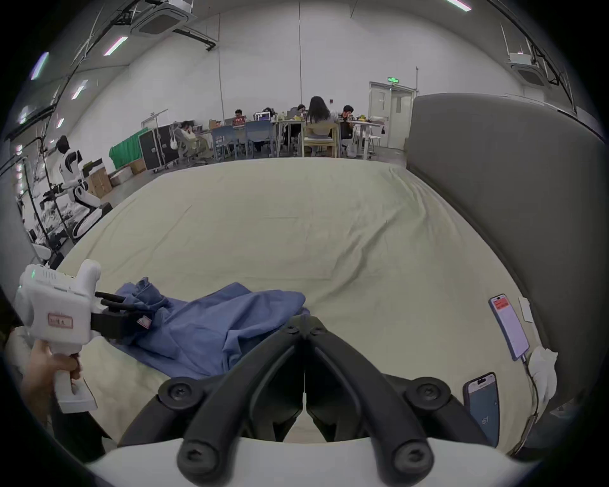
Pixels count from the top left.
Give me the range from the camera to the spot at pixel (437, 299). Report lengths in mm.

280 mm.

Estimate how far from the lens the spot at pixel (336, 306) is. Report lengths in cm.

29.0 cm.

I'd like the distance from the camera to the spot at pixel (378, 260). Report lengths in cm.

37.0 cm.

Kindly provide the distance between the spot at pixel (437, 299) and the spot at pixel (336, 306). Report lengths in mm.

208 mm.

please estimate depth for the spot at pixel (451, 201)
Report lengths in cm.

60.0 cm.

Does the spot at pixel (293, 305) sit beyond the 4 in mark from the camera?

Yes.

